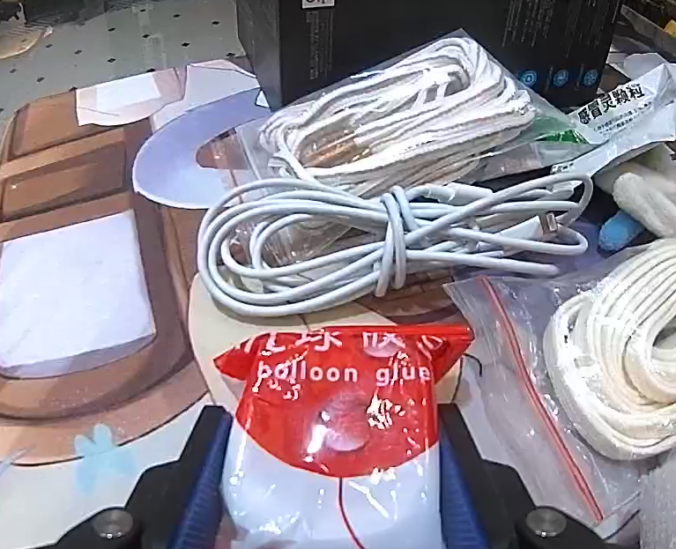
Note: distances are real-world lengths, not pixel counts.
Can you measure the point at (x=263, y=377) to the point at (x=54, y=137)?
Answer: Roughly 19.0 cm.
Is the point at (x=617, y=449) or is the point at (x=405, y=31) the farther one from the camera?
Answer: The more distant is the point at (x=405, y=31).
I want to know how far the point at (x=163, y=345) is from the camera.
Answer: It's roughly 15.4 cm from the lens.
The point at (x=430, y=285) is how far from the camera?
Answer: It's 17.4 cm away.
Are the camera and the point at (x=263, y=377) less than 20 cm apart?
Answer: yes
